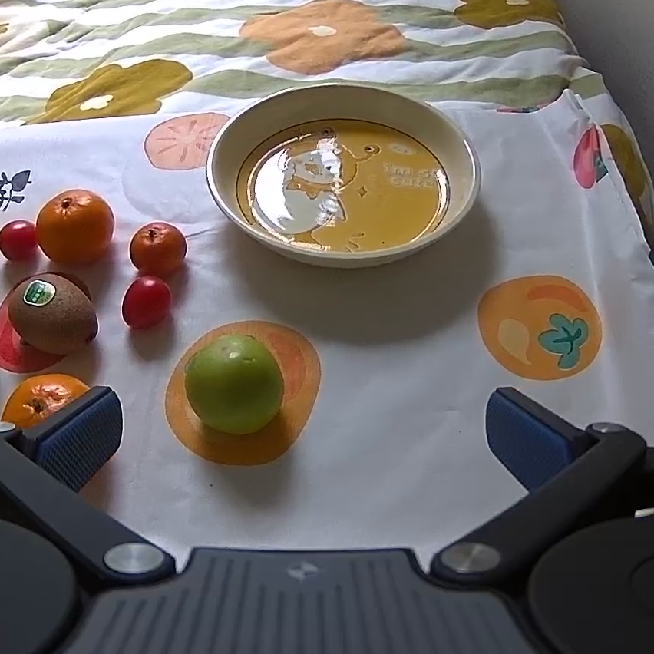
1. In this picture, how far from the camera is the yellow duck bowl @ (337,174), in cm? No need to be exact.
approximately 44 cm
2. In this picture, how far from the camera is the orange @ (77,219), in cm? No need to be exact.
approximately 37 cm
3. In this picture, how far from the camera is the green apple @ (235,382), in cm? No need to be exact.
approximately 29 cm
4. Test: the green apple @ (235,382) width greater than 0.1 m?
nope
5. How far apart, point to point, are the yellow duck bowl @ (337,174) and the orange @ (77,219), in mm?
approximately 199 mm
